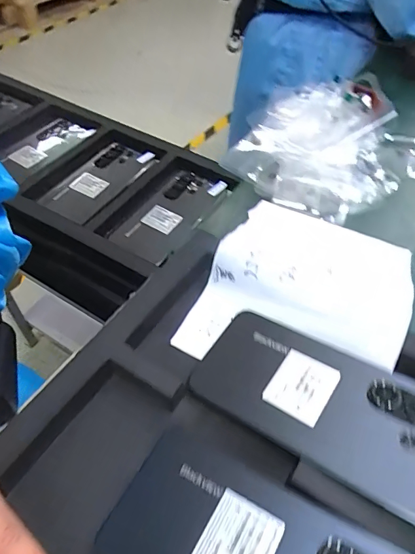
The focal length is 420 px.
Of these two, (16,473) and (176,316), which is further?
(176,316)

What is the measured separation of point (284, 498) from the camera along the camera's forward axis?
0.726ft

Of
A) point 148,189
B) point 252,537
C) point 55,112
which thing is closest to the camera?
point 252,537

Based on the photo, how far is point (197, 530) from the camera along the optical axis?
21.7 cm

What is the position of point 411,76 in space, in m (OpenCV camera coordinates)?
(0.306, -0.301, 0.623)

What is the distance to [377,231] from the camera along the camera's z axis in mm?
398

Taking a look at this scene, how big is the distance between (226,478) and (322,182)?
31.7cm

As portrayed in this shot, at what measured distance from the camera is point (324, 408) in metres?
0.253

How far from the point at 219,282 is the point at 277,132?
24.1 cm

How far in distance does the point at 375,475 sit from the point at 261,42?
0.818 metres

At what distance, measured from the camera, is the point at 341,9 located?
0.692 metres

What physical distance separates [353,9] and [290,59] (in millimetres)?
137

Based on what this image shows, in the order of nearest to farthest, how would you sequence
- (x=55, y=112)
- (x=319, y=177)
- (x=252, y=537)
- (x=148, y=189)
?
(x=252, y=537) → (x=319, y=177) → (x=148, y=189) → (x=55, y=112)

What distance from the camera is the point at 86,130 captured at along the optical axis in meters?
0.645

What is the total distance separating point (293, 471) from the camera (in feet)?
0.758

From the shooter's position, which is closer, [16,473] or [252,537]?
[252,537]

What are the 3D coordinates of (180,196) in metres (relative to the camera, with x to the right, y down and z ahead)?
(-0.035, -0.107, 0.553)

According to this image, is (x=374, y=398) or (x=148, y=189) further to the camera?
(x=148, y=189)

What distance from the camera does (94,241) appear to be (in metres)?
0.481

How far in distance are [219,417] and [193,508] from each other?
0.177 feet

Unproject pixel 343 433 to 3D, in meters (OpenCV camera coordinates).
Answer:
(0.079, 0.091, 0.242)

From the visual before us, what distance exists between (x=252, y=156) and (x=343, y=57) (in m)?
0.424

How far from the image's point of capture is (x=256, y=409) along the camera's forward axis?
0.847 ft
